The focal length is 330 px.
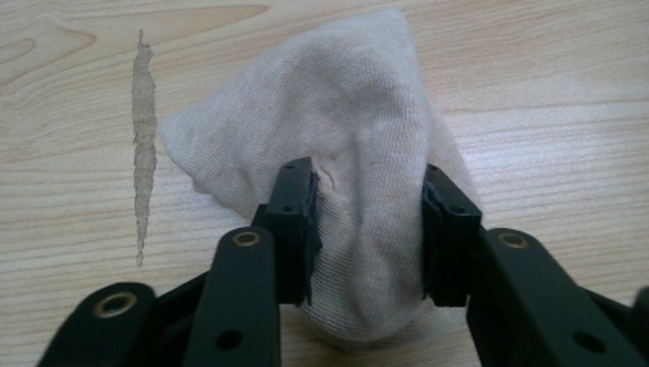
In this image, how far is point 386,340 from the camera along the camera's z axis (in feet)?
0.30

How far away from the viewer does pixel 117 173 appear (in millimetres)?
122

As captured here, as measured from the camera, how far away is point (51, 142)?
126 mm

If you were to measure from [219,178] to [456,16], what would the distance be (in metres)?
0.11

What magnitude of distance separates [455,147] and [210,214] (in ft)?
0.29

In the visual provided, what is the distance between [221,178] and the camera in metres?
0.10

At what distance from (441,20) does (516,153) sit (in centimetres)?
6.0

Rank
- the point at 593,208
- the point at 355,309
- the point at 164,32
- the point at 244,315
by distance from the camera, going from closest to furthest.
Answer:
the point at 244,315 < the point at 355,309 < the point at 593,208 < the point at 164,32

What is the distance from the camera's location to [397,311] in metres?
0.09

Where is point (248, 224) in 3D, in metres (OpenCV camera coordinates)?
(-0.023, 0.013, 0.101)

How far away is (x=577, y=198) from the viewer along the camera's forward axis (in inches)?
4.47

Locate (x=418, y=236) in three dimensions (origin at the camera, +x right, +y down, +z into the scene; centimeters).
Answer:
(2.5, 1.4, 8.6)

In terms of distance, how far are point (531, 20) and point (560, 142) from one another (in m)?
0.05

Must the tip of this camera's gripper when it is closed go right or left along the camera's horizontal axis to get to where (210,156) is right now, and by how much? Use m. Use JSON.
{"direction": "left", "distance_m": 0.045}

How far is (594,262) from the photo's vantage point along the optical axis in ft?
0.36

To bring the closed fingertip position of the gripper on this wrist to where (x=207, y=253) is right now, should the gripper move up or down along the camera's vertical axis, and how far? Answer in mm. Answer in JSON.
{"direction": "down", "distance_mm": 18}

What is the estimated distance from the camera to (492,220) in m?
0.11

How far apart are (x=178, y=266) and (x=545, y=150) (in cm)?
13.6

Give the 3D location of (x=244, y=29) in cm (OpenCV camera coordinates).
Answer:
(-3.2, -6.2, 13.3)

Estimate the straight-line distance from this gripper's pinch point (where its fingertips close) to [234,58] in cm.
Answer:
7.4

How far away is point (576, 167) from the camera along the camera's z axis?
0.12 m

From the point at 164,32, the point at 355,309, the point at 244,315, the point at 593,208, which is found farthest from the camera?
the point at 164,32

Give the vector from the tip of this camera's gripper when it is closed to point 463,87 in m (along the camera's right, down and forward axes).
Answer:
(0.042, -0.042, 0.012)

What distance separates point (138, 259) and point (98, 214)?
23 mm

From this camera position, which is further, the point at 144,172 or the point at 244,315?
the point at 144,172

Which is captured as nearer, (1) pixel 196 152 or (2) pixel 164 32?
(1) pixel 196 152

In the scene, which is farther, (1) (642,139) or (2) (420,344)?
(1) (642,139)
